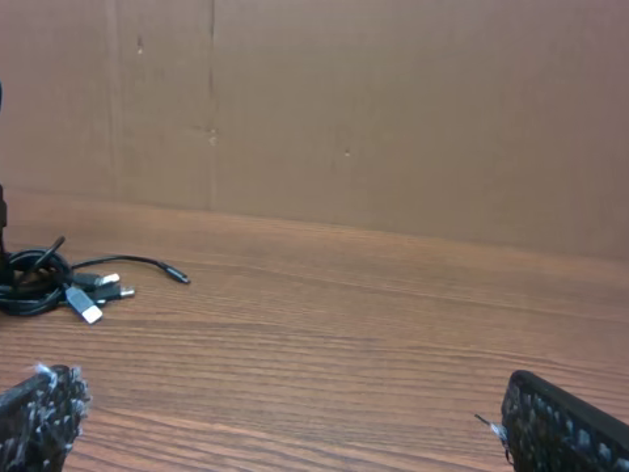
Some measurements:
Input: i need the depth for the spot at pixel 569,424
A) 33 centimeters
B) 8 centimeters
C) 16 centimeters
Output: B
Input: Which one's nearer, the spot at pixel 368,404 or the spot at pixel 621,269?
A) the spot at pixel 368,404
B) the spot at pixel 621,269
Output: A
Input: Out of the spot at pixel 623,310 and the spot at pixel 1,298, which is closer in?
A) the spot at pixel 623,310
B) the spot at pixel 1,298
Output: B
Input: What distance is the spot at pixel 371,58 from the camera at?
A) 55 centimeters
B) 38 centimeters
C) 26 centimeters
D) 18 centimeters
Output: A
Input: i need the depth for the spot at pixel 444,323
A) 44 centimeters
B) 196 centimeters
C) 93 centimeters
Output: A
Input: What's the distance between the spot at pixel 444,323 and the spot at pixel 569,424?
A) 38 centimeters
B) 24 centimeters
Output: A
